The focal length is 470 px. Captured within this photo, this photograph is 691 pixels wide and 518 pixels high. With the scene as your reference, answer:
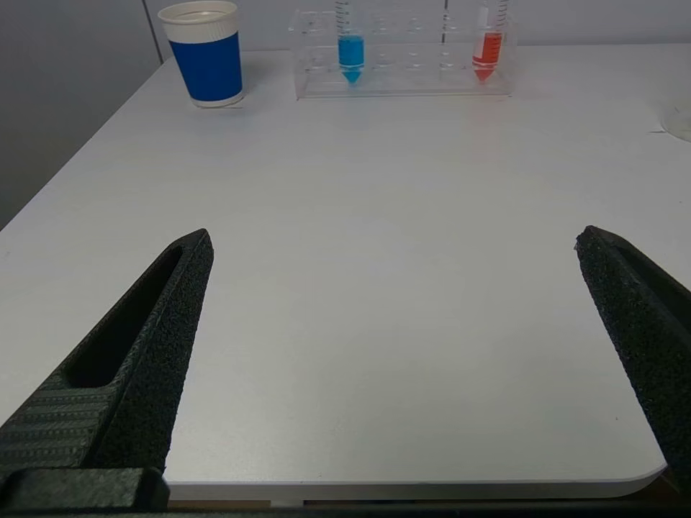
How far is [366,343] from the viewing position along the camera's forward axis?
26.1cm

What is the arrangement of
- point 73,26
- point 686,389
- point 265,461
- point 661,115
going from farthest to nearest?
point 73,26
point 661,115
point 265,461
point 686,389

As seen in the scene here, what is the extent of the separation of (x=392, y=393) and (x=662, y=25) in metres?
0.695

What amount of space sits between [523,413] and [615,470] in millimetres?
44

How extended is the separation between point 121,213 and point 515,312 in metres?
0.301

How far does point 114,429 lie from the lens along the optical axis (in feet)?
0.234

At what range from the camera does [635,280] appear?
0.303ft

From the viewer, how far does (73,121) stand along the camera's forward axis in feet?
2.712

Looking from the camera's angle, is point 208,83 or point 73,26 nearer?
point 208,83

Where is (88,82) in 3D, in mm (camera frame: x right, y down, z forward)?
(-420, -290, 771)

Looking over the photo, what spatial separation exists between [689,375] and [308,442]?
6.95 inches

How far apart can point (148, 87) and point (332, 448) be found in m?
0.514

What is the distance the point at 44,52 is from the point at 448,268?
0.770 metres

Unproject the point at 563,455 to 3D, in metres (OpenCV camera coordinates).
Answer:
(0.099, 0.089, 0.206)

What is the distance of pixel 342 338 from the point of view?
26.5 cm

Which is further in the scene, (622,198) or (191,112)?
(191,112)

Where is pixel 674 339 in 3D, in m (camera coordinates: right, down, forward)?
(0.058, 0.014, 0.079)

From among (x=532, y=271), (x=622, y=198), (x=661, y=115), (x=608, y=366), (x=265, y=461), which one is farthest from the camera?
(x=661, y=115)

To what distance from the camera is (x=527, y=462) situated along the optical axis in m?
0.205

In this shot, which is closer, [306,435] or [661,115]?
[306,435]

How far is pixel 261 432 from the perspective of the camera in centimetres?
22.5

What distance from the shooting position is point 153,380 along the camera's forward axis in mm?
85

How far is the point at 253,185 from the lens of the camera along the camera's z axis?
390 mm
